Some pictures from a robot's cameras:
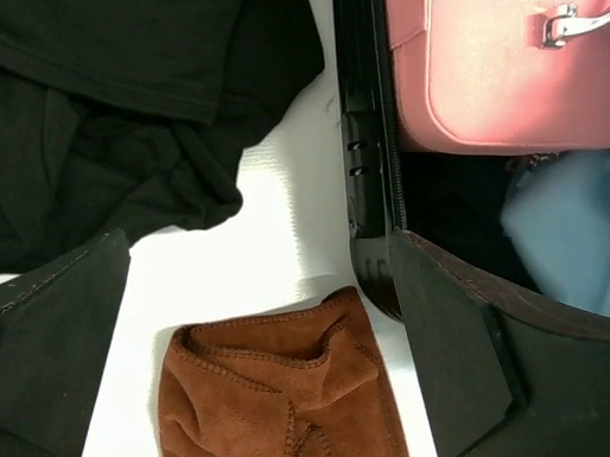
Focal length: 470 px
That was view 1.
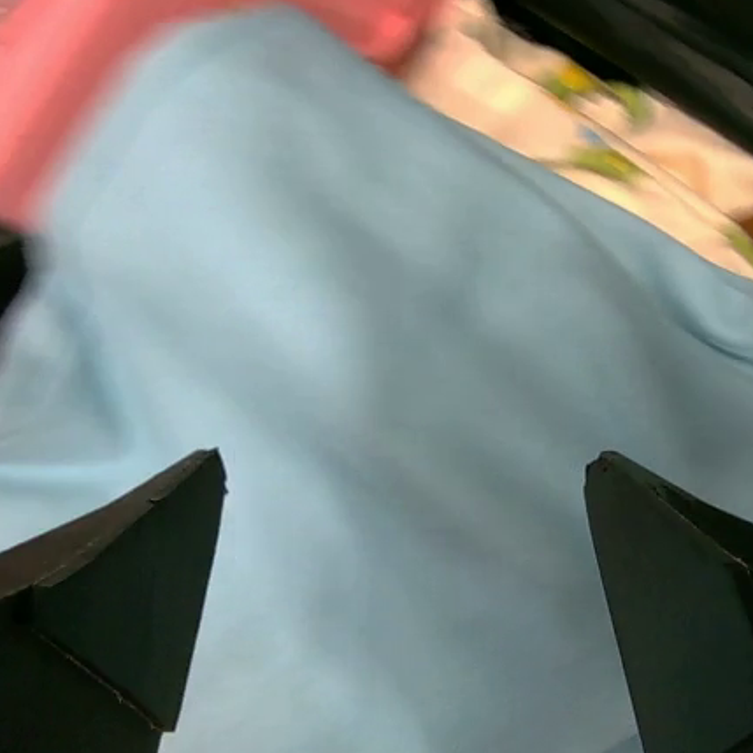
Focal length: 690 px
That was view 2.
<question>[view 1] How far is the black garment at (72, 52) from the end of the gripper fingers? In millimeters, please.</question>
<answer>approximately 219 mm</answer>
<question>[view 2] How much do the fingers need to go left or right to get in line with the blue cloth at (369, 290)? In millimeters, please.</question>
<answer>11 mm left</answer>
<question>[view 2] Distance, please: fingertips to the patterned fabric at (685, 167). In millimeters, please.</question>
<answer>approximately 172 mm</answer>
